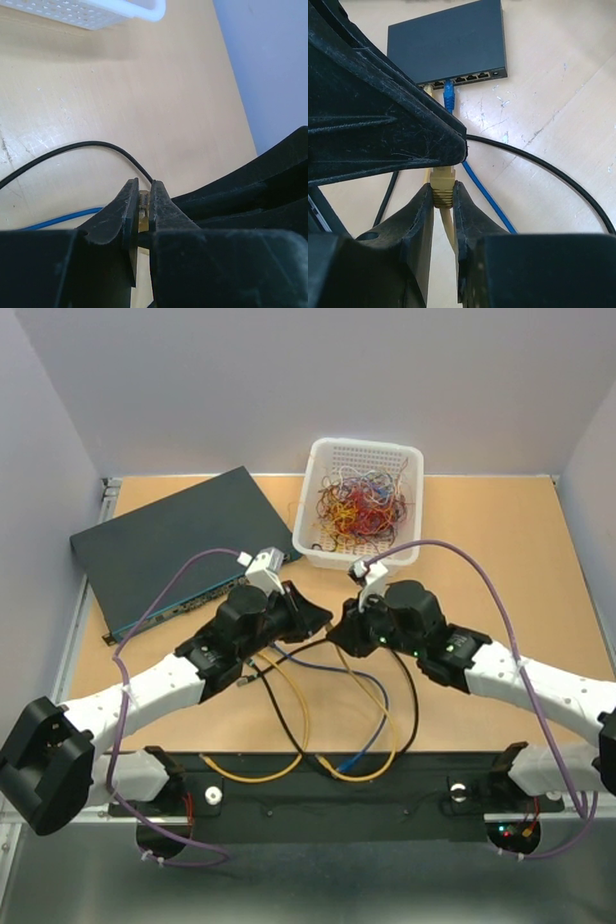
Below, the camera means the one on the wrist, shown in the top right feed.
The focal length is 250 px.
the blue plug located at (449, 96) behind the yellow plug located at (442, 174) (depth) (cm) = 17.1
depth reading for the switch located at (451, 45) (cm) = 31.5
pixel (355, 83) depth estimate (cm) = 9.7
